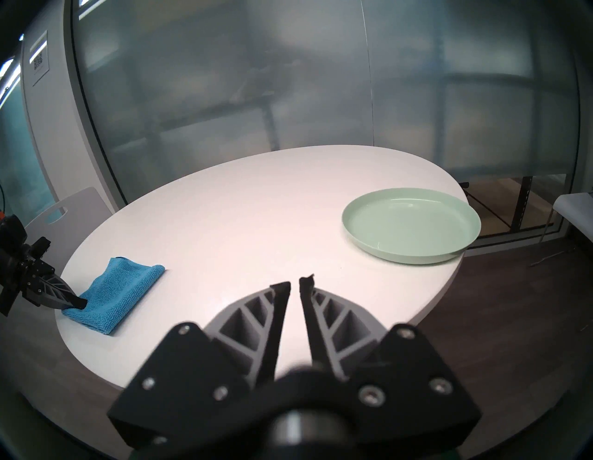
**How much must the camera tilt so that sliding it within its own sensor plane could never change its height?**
59°

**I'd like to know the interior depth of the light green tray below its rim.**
1.9 cm

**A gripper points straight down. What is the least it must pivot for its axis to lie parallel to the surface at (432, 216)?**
86°

